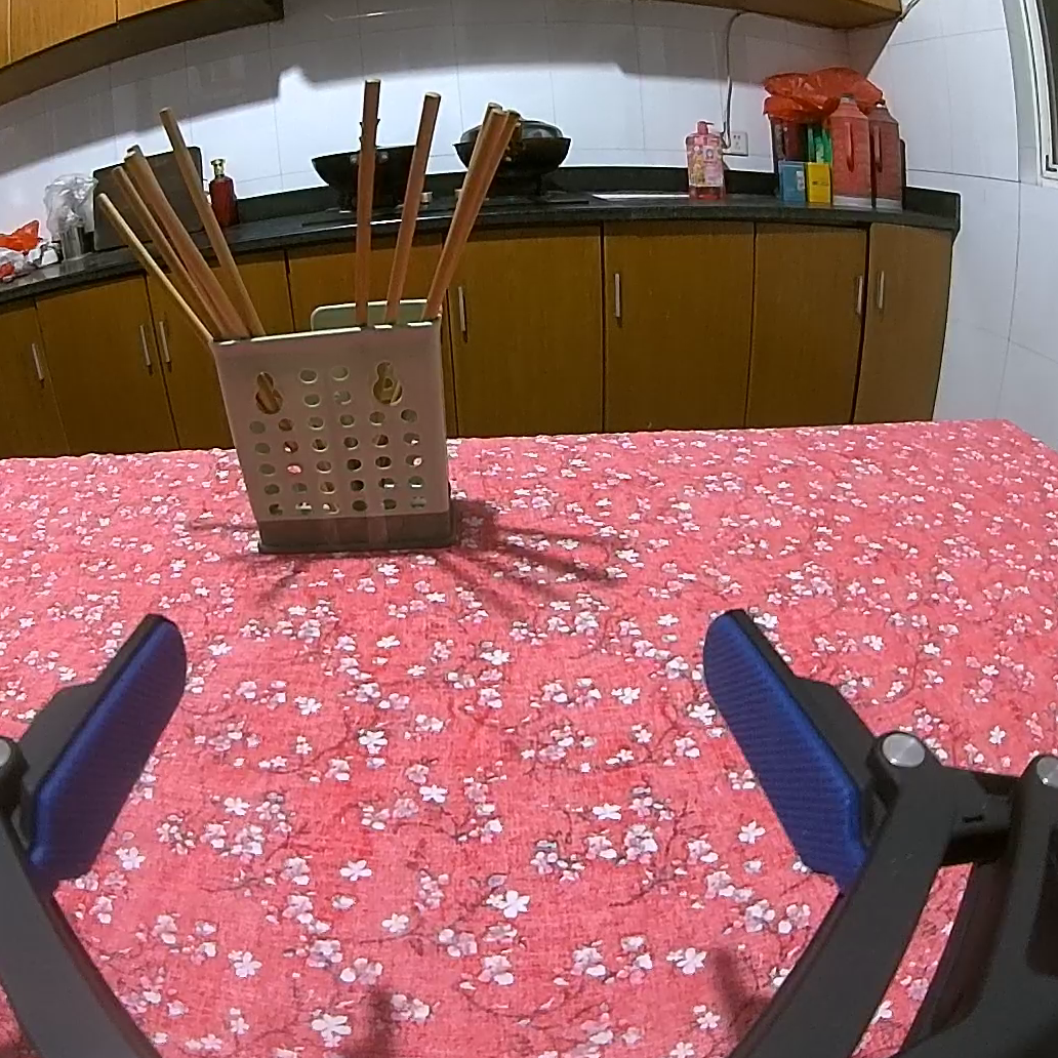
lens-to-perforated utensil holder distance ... 35.6 centimetres
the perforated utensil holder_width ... 12.7 centimetres
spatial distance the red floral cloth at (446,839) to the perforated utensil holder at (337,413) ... 23.4 centimetres
